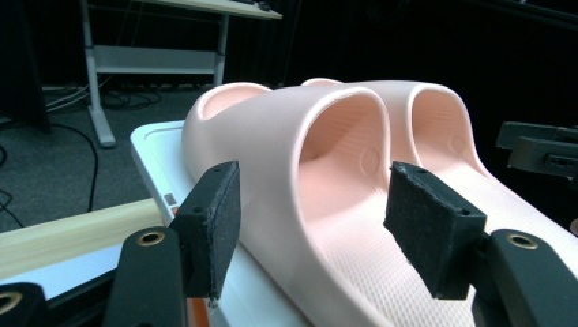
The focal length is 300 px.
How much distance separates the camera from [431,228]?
0.077m

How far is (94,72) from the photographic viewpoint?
1.576 m

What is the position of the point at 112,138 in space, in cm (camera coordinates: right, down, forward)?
(-90.3, -12.7, 151.4)

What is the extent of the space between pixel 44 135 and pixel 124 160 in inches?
16.92

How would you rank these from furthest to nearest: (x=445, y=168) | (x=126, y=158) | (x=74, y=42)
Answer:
1. (x=74, y=42)
2. (x=126, y=158)
3. (x=445, y=168)

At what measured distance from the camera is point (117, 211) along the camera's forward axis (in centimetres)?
39.1

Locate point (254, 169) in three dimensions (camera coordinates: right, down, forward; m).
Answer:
(-0.016, 0.003, 0.145)

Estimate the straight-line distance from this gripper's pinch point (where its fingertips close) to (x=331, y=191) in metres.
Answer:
0.074

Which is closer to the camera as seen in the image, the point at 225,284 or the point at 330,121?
the point at 225,284

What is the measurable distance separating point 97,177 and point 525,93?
1792 mm

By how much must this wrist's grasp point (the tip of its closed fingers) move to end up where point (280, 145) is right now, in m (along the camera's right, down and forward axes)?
(-0.014, -0.015, 0.023)

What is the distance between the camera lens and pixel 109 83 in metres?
1.932

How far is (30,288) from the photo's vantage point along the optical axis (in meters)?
0.052

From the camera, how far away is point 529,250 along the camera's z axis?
0.060m

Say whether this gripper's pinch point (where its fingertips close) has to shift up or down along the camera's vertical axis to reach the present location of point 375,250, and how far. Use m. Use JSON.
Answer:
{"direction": "down", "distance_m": 0.034}

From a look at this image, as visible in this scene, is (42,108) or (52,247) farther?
(42,108)

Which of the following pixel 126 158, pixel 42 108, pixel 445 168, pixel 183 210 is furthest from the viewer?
pixel 126 158

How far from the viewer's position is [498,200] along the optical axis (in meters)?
0.200

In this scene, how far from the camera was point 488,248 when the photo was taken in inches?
2.56

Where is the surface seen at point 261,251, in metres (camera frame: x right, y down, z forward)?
(-0.013, 0.043, 0.142)

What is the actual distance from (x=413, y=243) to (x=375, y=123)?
0.346 feet

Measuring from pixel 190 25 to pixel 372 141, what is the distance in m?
2.016

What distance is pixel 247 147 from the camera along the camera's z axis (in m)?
0.151

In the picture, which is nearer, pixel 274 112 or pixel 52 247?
pixel 274 112

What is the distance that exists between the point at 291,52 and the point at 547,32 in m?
1.018

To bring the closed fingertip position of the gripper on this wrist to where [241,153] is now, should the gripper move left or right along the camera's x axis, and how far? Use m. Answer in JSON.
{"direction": "left", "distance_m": 0.034}

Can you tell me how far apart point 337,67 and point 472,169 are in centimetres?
146.5
